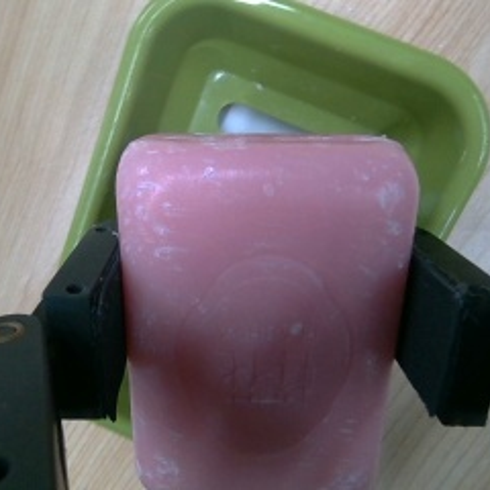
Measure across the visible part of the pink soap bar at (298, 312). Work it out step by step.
True size ≈ 4.8 cm
Edges: (127, 312), (399, 312)
Size in the image = 399 − 127 = 272 px
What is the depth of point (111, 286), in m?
0.076
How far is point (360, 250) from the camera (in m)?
0.072
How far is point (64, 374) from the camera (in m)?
0.073
